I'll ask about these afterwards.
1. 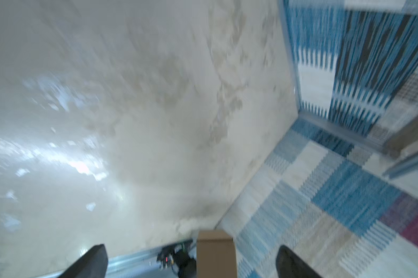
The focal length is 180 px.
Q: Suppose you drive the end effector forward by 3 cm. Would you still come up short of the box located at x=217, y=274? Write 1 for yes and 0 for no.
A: 1
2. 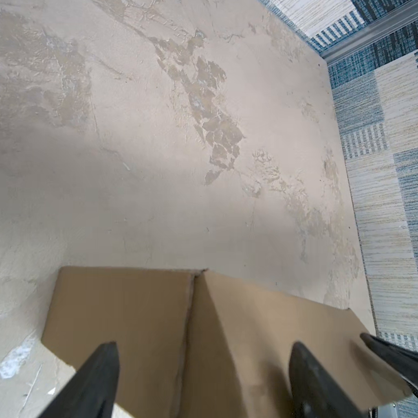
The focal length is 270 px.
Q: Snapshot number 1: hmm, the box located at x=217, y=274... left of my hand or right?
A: Right
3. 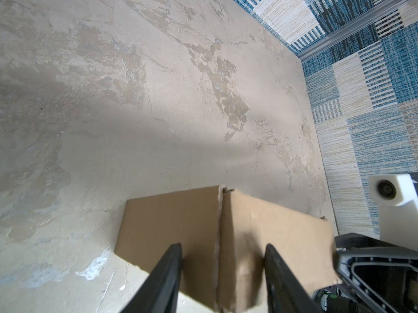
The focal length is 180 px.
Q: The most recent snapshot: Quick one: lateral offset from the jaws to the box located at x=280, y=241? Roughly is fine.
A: 4 cm to the right
